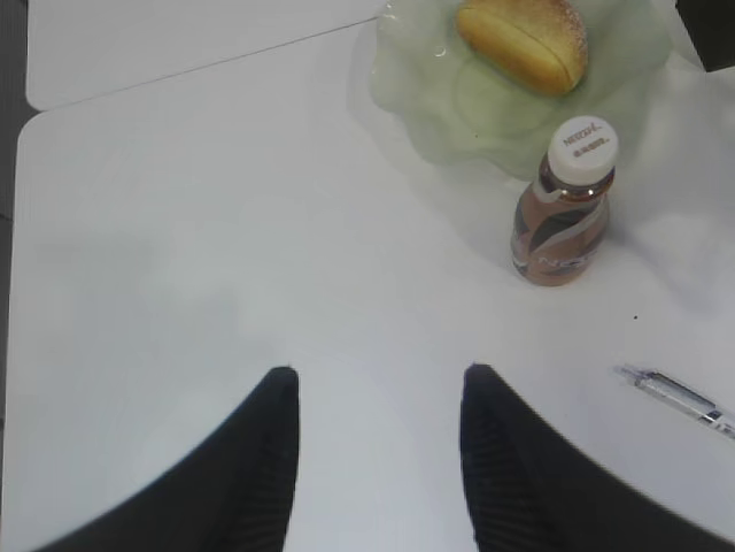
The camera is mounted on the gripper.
Q1. how about the pale green plate @ (419, 110), is it farther than 66 centimetres from the camera
A1. Nope

Q2. how about the coffee bottle @ (566, 211), is it farther than 63 centimetres from the camera
A2. Nope

Q3. how about the spot at (409, 232), is it farther than 96 centimetres from the camera
A3. Nope

Q4. how about the spot at (36, 450), is it farther than 100 centimetres from the camera
A4. Nope

Q5. how about the bread @ (524, 41), is it farther than 20 centimetres from the camera
A5. Yep

